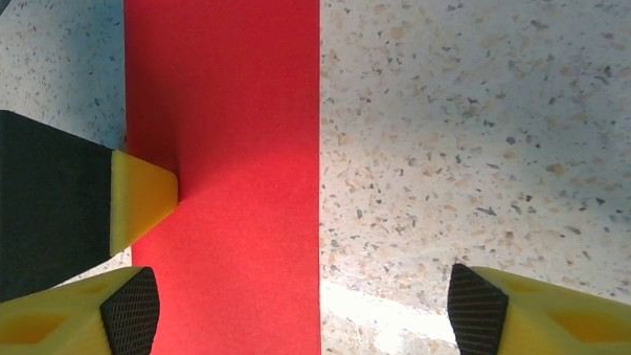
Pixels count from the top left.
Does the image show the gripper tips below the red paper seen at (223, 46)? Yes.
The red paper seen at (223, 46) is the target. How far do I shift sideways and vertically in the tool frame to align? Move 32 millimeters left and 31 millimeters up.
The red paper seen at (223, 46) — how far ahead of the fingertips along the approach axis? Close to 97 millimeters.
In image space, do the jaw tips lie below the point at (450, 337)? No.
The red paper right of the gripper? no
